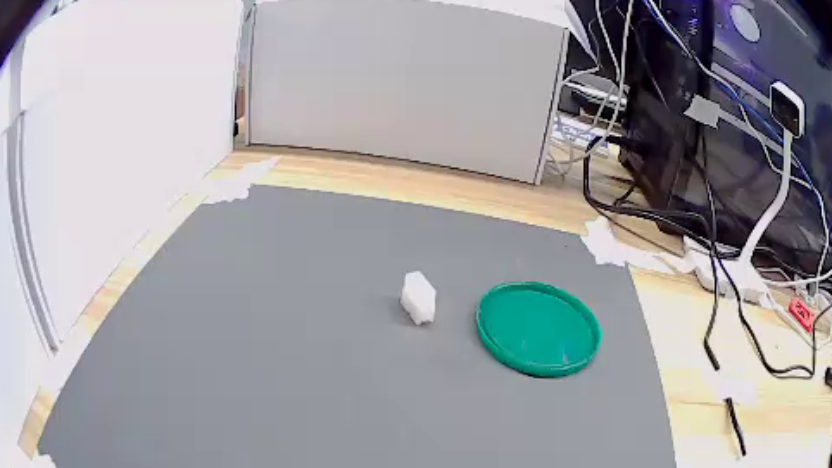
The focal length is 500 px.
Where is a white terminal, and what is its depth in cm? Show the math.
Pixel: (416, 297)
Opposite edges: (418, 271), (418, 325)
Size in pixels = 325 - 271 = 54 px
Physical size ≈ 3.4 cm
Depth = focal length × physical size / size in pixels = 500 × 3.4 / 54 = 31.5 cm
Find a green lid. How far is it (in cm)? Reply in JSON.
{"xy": [537, 327], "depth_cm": 31.8}
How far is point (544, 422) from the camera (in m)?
0.259
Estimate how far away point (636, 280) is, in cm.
38.2
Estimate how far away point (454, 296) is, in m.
0.339
